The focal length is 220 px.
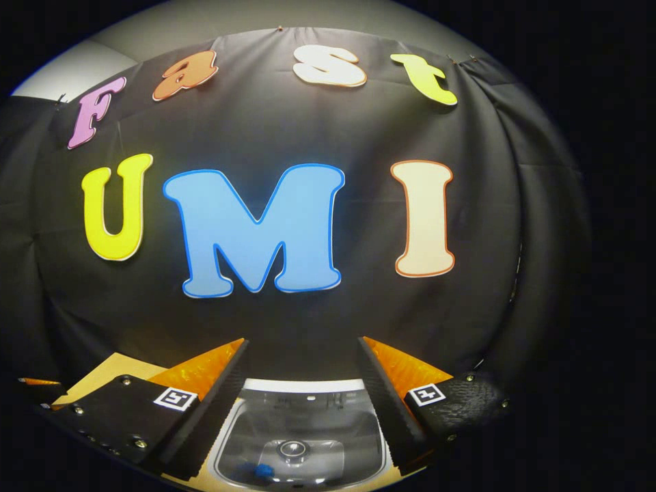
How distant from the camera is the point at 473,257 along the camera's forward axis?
19.11 inches

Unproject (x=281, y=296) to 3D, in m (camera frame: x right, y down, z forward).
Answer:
(-0.094, 0.118, 0.429)

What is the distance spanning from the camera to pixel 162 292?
1.259ft

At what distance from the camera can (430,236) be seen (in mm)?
458

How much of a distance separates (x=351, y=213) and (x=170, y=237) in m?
0.377

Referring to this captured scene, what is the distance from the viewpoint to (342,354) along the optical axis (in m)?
0.482

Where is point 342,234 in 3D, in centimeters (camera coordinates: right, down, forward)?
(2.8, -2.5, 42.7)

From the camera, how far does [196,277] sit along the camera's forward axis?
390mm

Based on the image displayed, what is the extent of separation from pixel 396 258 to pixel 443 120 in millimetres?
427

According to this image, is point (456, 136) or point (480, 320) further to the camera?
point (480, 320)

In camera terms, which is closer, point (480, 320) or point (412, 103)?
point (412, 103)

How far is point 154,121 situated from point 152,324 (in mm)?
586

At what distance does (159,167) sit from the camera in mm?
337

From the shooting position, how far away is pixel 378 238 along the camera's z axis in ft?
1.447

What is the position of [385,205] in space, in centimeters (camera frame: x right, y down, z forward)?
(11.9, -9.4, 43.1)

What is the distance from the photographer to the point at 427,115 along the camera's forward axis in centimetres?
41.1

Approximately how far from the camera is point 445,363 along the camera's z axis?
550mm

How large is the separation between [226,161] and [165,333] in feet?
1.634

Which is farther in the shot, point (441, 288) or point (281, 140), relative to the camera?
point (441, 288)

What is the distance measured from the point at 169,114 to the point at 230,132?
19.4 centimetres

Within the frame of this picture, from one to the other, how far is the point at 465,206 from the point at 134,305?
88.1 cm
